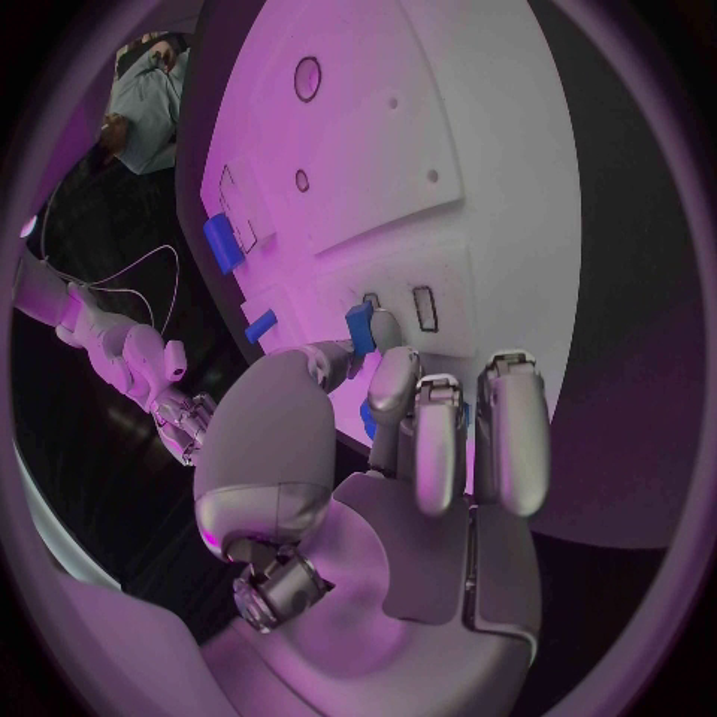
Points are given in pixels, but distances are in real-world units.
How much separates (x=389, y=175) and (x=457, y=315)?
6.6 centimetres

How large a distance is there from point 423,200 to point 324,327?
13.2 centimetres

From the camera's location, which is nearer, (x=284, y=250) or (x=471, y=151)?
(x=471, y=151)

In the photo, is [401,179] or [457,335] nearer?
[401,179]

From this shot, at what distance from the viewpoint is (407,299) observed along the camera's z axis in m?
0.113

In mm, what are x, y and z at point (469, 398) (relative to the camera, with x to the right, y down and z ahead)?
(75, 22, 128)

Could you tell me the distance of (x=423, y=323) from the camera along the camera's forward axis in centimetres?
11.4

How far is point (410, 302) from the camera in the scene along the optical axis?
113mm

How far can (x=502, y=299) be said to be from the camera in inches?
3.30

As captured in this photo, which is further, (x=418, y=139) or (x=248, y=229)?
(x=248, y=229)

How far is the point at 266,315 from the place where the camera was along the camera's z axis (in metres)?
0.219

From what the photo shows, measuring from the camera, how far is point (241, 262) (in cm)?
22.7

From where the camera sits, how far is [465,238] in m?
0.081

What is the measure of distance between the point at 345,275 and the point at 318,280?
0.035 meters

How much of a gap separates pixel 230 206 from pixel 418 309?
0.647ft

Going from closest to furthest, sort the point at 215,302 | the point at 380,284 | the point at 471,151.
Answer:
1. the point at 471,151
2. the point at 380,284
3. the point at 215,302

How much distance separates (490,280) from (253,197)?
0.622 ft

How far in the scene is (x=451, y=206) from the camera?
0.077 metres

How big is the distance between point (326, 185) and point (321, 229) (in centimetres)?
2.4

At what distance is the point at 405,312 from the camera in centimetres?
11.8

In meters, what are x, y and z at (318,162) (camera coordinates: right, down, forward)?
(-0.025, -0.091, 0.095)

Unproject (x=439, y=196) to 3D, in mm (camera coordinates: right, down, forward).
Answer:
(34, -56, 73)

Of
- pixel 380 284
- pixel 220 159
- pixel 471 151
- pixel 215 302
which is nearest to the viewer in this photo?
pixel 471 151
